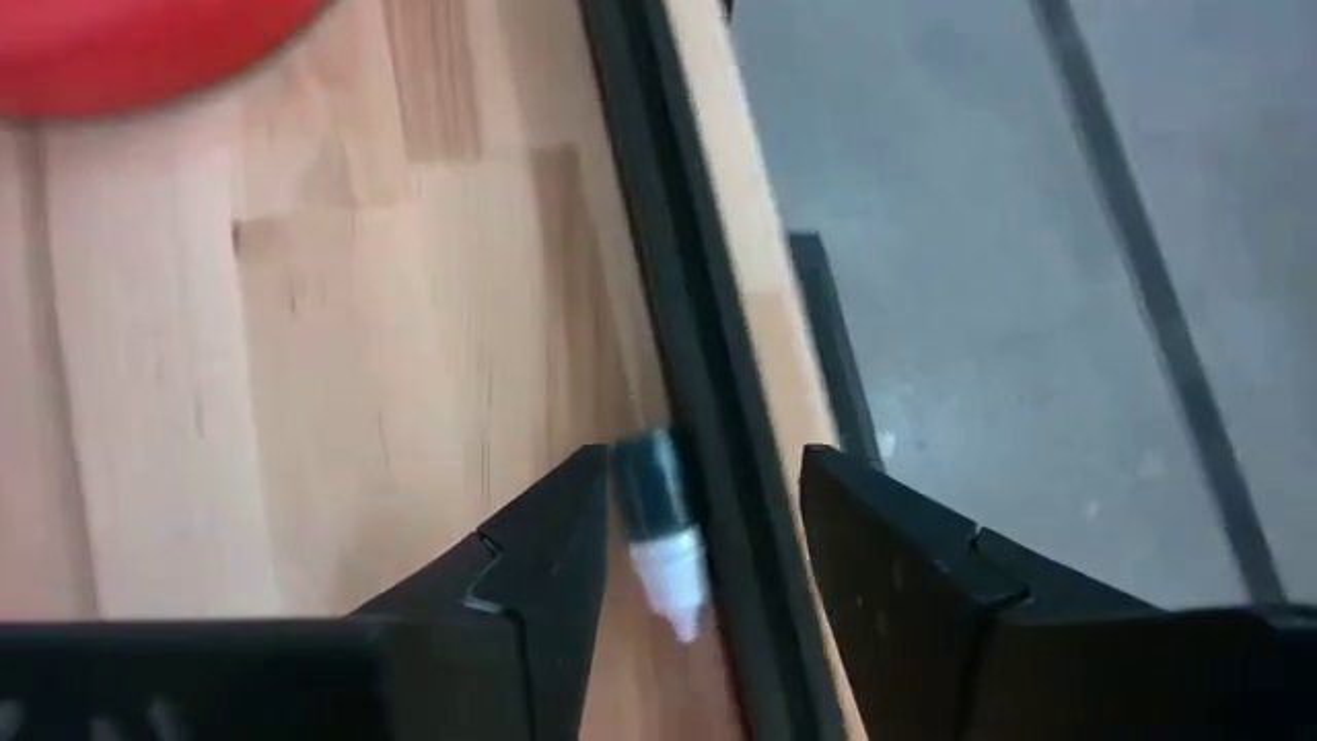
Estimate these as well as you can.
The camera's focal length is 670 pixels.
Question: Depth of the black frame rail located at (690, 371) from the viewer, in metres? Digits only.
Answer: 0.162

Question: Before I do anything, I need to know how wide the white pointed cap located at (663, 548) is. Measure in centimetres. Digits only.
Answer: 1.4

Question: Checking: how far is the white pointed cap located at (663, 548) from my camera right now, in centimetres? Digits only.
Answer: 15.0

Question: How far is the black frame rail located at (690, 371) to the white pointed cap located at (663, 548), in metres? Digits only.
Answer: 0.042

